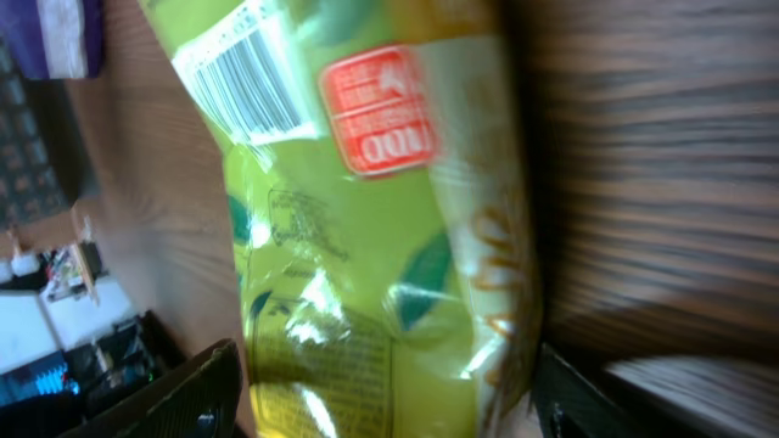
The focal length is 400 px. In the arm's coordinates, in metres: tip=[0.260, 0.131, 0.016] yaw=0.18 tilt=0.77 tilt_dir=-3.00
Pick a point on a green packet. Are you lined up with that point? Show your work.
Green packet: at (349, 93)
Spot straight below the gripper: (385, 362)
Gap right in the picture ≈ -0.001 m
Gap up in the picture ≈ 0.063 m
Picture right, in the arm's axes = (cos(yaw), sin(yaw)) = (cos(0.18), sin(0.18)) = (0.984, 0.179)
Picture up, in the arm's axes = (-sin(yaw), cos(yaw)) = (-0.179, 0.984)
Move = gap right × picture right + gap up × picture up = -0.001 × (0.984, 0.179) + 0.063 × (-0.179, 0.984) = (-0.012, 0.062) m
Target = tip + move = (0.260, 0.131) + (-0.012, 0.062) = (0.248, 0.193) m
Length of the move = √((-0.012)² + 0.062²) = 0.063 m
Lined up (within 0.02 m)? 0.063 ≥ 0.02, so no
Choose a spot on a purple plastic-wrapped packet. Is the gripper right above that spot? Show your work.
Purple plastic-wrapped packet: at (50, 28)
Spot straight below the gripper: (385, 362)
Gap right in the picture ≈ -0.323 m
Gap up in the picture ≈ 0.082 m
Picture right, in the arm's axes = (cos(yaw), sin(yaw)) = (cos(0.18), sin(0.18)) = (0.984, 0.179)
Picture up, in the arm's axes = (-sin(yaw), cos(yaw)) = (-0.179, 0.984)
Move = gap right × picture right + gap up × picture up = -0.323 × (0.984, 0.179) + 0.082 × (-0.179, 0.984) = (-0.333, 0.023) m
Target = tip + move = (0.260, 0.131) + (-0.333, 0.023) = (-0.073, 0.154) m
Length of the move = √((-0.333)² + 0.023²) = 0.334 m
Lined up (within 0.02 m)? 0.334 ≥ 0.02, so no
